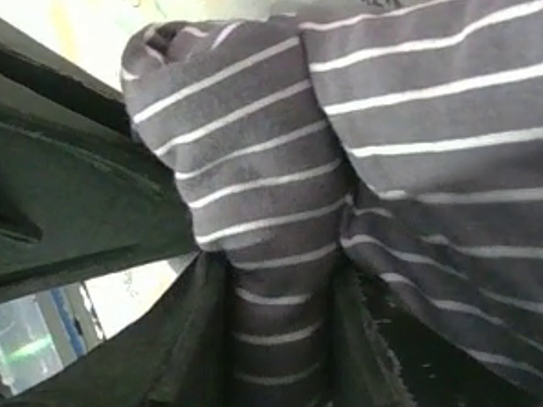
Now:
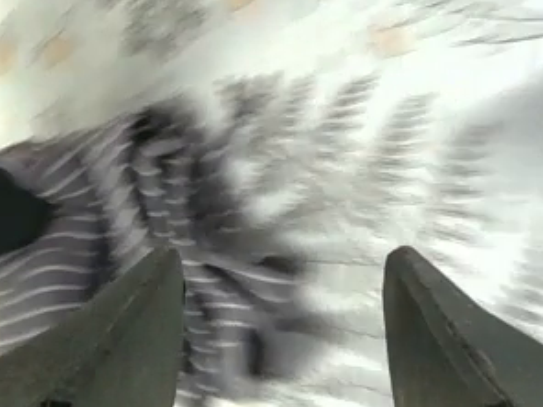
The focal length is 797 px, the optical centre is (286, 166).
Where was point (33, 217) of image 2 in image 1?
hidden
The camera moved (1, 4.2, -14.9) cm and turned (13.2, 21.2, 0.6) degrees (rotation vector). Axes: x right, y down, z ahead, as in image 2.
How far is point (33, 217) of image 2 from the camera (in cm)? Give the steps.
Match in image 1: hidden, so can't triangulate
Estimated depth ≈ 26.8 cm
